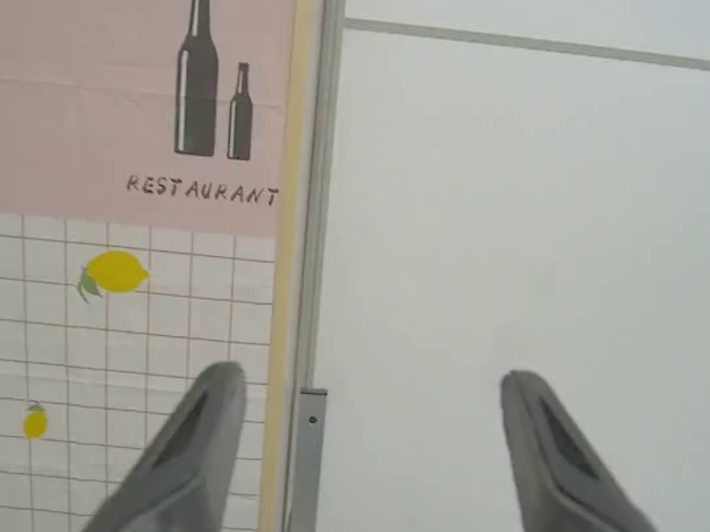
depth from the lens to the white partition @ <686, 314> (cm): 94.2
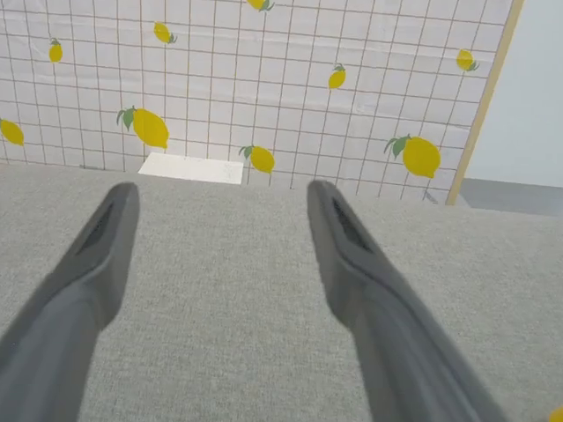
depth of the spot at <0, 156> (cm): 94.2
